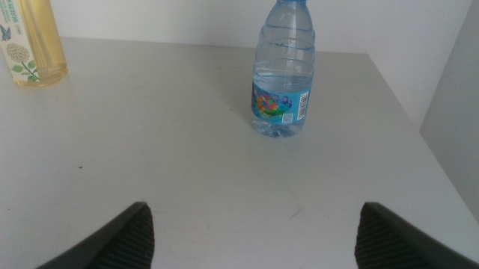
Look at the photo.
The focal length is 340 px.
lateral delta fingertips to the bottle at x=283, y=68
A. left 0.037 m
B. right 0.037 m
B. right 0.037 m
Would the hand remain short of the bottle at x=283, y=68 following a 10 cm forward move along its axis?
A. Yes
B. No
A. Yes
